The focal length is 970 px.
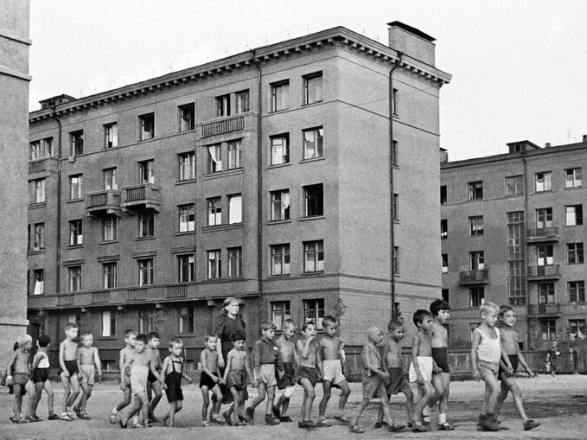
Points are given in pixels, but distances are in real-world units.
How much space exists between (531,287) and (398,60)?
26.8 meters

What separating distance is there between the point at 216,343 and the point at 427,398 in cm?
431

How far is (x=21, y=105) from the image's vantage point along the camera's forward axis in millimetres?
31269

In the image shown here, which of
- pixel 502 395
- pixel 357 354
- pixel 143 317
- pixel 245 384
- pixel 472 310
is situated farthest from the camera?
pixel 472 310

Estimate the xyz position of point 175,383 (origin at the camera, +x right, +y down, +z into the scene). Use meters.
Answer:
(-2.13, 2.94, 17.37)

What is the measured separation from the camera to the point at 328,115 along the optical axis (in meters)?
48.5

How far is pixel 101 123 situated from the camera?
2365 inches

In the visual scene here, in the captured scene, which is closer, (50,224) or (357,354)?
(357,354)

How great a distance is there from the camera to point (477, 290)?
74.4 meters

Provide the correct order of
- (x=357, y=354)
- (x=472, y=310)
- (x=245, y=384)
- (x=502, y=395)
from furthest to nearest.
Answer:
(x=472, y=310) > (x=357, y=354) > (x=245, y=384) > (x=502, y=395)

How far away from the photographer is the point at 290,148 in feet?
164

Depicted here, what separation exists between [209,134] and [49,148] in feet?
53.0

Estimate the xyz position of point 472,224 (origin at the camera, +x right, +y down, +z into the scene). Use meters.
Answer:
(13.97, 0.34, 75.21)

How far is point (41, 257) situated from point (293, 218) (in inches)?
842

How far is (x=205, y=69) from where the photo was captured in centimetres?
5357

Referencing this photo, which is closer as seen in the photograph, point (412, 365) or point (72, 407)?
point (412, 365)

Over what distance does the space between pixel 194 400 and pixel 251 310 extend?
965 inches

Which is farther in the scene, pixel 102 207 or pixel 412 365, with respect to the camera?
pixel 102 207

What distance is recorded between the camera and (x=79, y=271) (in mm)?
61081

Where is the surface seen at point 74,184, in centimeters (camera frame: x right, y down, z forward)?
(-1399, -227, 6193)

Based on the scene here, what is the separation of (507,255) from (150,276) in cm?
2942

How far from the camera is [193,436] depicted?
50.8 feet

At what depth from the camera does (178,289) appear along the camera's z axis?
54.2 m
